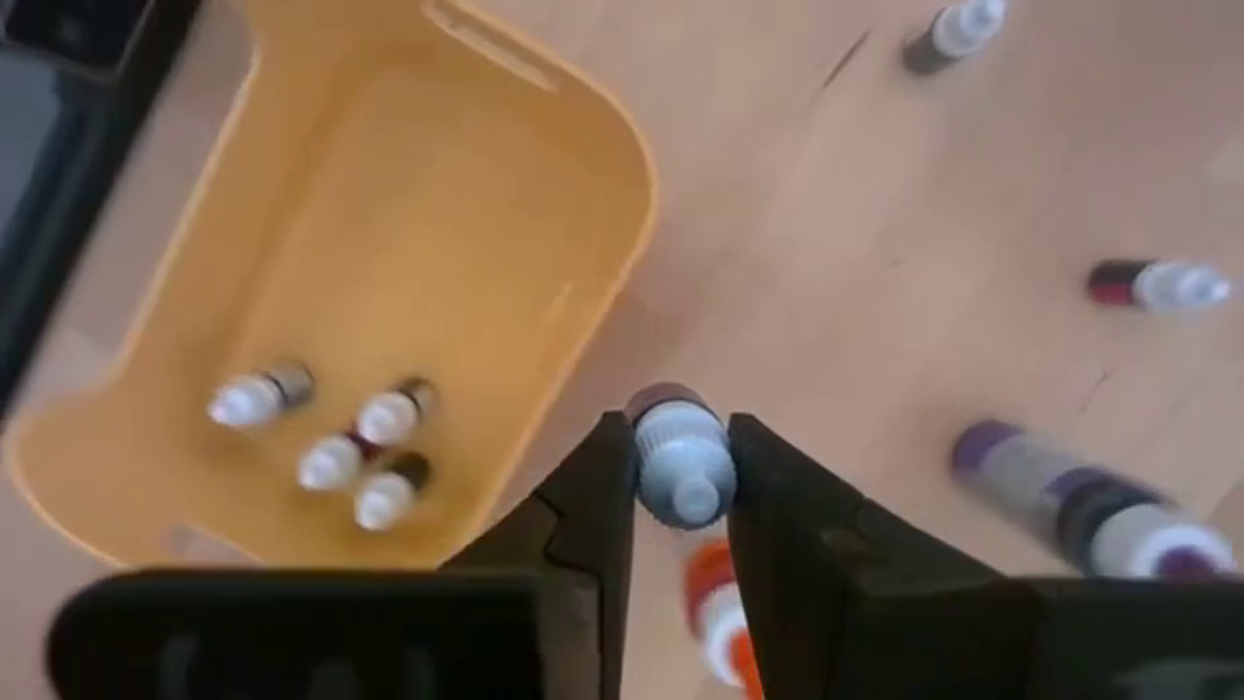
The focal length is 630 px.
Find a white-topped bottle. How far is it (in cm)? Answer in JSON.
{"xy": [269, 391], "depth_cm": 23.8}
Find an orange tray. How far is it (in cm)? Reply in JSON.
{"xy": [413, 240], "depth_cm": 25.6}
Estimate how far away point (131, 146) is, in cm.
25.7
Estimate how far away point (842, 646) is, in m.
0.06
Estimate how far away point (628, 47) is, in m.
0.24
